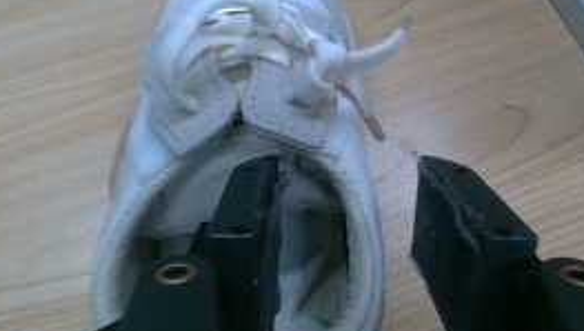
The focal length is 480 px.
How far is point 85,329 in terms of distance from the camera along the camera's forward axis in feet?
0.49

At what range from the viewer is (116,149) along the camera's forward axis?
17.5 centimetres

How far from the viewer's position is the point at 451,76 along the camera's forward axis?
0.18m

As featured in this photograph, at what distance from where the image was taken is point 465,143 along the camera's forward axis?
16.5cm

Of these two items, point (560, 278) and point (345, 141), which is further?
point (345, 141)

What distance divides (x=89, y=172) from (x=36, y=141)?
26 millimetres

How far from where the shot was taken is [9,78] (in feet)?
0.63

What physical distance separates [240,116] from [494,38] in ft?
0.42

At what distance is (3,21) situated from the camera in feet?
0.67

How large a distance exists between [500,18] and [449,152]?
62 mm

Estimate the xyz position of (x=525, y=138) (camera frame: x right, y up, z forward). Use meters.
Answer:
(0.081, 0.009, 0.164)

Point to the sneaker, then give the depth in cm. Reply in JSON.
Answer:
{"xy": [243, 45], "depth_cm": 10.5}

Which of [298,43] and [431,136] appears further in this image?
[431,136]

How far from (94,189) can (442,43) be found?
0.14 meters

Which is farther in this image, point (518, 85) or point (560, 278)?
point (518, 85)

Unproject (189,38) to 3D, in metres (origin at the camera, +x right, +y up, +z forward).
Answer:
(-0.021, 0.027, 0.102)

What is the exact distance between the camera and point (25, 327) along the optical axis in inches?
5.98

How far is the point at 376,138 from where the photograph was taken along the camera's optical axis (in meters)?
0.17
